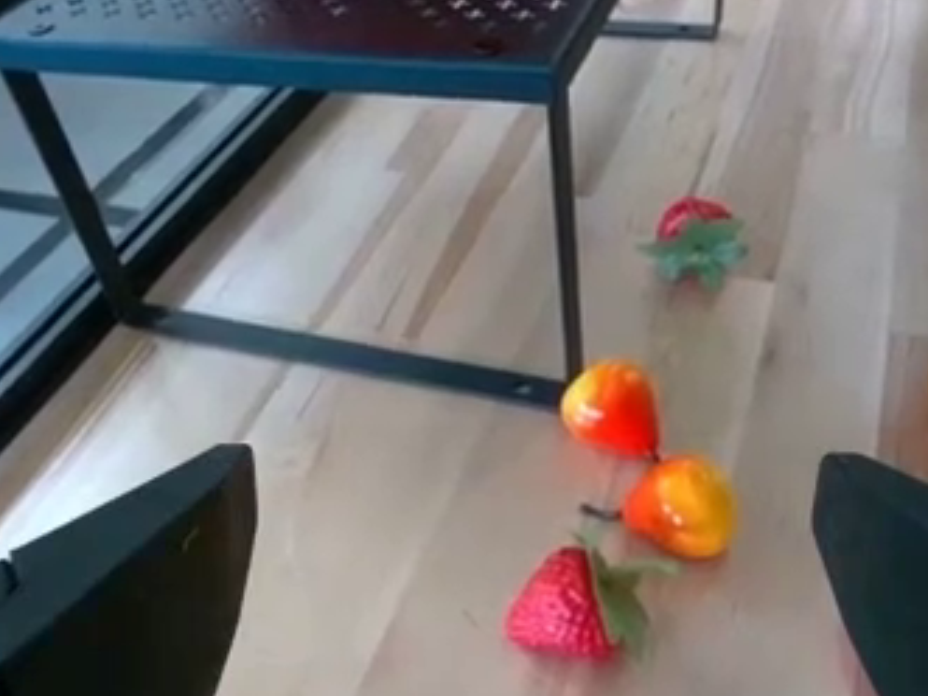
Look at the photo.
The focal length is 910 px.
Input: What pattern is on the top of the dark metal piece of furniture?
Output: It has rows of small cross-shaped holes.
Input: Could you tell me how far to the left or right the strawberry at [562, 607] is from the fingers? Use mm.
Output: right 17 mm
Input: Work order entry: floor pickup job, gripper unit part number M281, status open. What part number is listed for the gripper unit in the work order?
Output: M281
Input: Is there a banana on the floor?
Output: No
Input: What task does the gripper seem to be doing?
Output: Picking up fake fruit
